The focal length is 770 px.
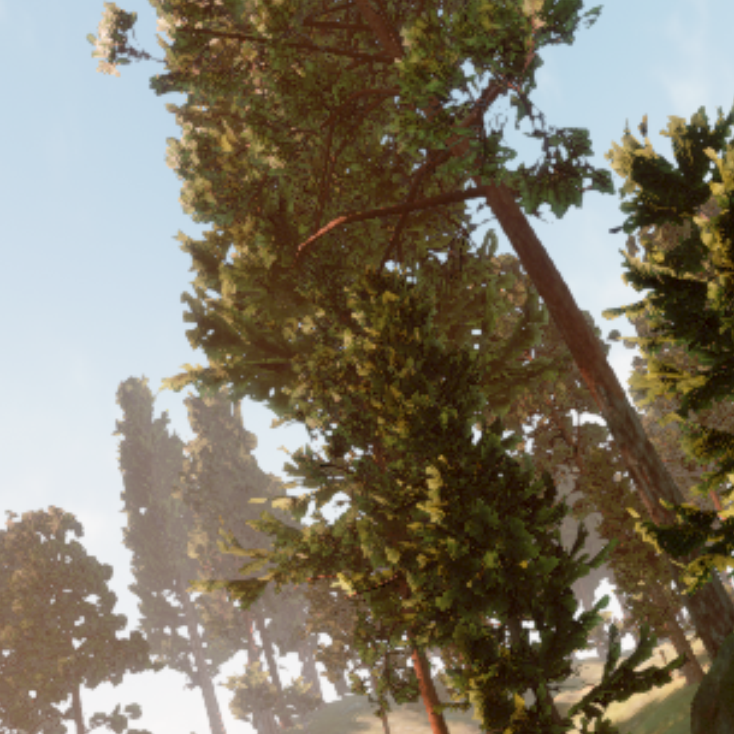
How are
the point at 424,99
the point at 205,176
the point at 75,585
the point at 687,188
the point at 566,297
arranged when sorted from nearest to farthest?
the point at 687,188 → the point at 424,99 → the point at 566,297 → the point at 205,176 → the point at 75,585

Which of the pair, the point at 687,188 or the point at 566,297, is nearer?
the point at 687,188

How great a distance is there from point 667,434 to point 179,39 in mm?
49547

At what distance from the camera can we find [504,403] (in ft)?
141

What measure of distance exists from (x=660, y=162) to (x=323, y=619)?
54.5 m

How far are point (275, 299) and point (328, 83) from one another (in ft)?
36.6

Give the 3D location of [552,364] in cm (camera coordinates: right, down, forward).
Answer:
(1011, 1, 4115)

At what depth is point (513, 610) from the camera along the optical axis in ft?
77.2

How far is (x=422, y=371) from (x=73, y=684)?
49.9 m

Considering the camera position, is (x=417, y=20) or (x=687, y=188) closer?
(x=687, y=188)

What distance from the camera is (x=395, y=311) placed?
29.1 meters

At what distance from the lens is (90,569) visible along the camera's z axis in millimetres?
70599

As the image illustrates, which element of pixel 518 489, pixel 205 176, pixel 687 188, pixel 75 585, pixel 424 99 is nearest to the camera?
pixel 687 188

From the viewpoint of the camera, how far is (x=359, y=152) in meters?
41.7

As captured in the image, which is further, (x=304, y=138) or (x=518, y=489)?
(x=304, y=138)

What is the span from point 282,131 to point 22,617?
5357cm

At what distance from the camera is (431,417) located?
84.7ft

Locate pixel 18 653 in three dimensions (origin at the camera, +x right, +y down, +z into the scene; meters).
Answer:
(-30.36, 25.72, 69.90)

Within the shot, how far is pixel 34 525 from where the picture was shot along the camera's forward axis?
72766 millimetres

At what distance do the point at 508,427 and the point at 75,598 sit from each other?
137ft

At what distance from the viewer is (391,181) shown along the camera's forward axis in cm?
4309

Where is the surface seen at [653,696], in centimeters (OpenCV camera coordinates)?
(1950, 2238, 4724)

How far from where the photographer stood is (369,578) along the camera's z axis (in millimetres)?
30511
